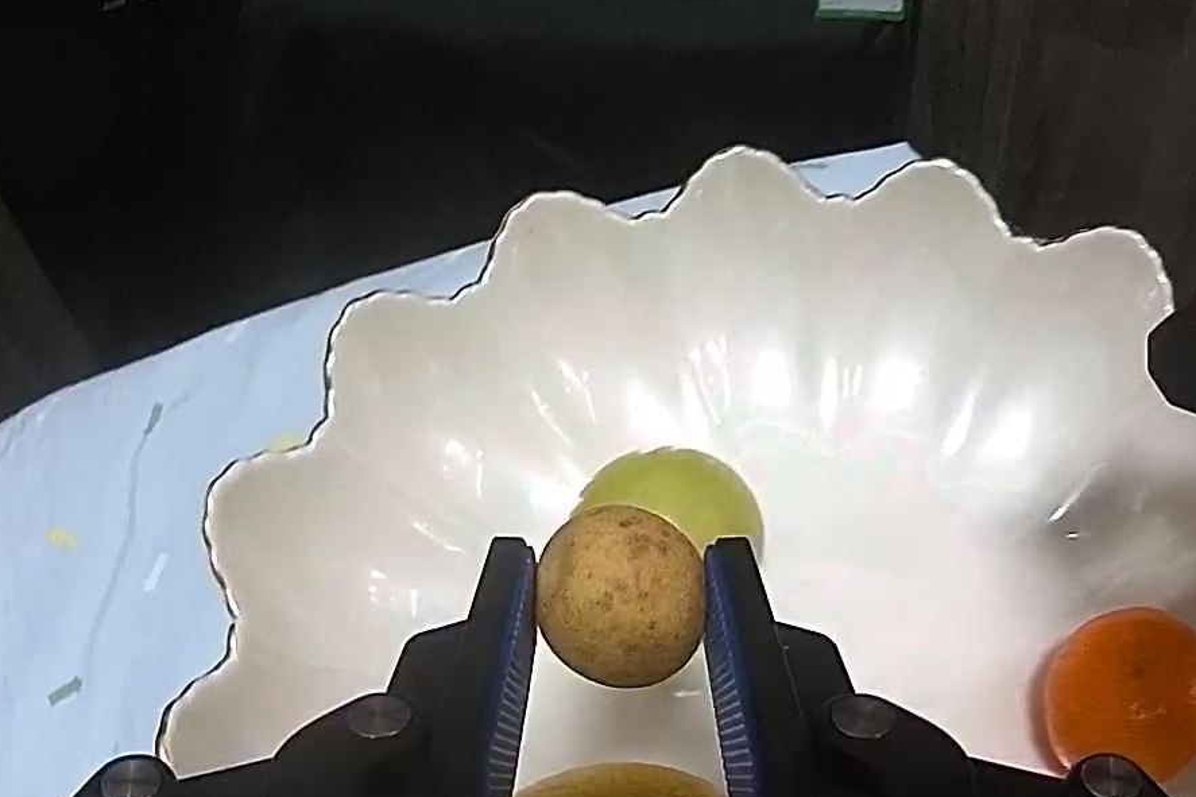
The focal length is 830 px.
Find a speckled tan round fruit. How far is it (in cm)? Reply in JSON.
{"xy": [615, 569], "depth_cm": 10.8}
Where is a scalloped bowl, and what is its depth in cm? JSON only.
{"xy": [967, 467], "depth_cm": 23.2}
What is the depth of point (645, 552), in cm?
11.0
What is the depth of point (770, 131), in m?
0.420
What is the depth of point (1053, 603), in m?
0.202
